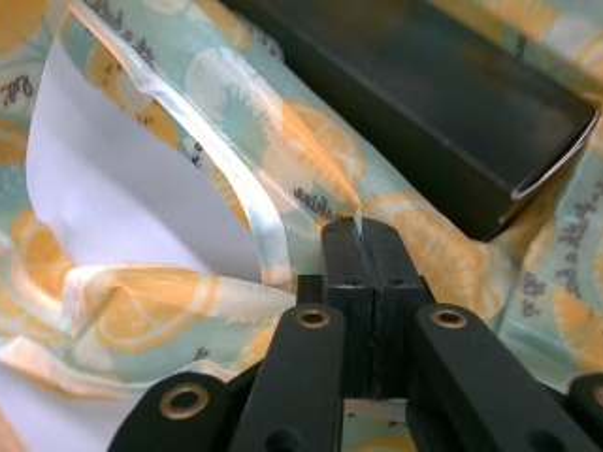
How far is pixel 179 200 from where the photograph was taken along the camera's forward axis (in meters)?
0.154

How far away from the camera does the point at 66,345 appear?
104 millimetres

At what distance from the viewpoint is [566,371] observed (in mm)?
92

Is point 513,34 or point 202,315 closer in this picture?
point 202,315

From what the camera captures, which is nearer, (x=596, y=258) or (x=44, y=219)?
(x=596, y=258)

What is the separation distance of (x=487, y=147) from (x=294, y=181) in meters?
0.054

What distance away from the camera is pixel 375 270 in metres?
0.081

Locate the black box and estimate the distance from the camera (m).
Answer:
(411,104), 0.115 m

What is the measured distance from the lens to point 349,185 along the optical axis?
0.316 feet

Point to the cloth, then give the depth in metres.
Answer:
(411,234), 0.095 metres

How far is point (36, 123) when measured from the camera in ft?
0.557

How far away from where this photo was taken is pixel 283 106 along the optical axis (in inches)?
3.88

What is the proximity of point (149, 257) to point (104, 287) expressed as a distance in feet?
0.125

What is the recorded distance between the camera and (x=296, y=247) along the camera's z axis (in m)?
0.099

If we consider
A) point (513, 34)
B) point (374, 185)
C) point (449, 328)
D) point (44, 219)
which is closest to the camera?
point (449, 328)

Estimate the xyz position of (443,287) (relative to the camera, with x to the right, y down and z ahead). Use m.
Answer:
(0.033, 0.014, 0.094)

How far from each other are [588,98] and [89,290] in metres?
0.148

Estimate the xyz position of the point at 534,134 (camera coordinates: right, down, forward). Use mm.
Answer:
(65, -25, 110)
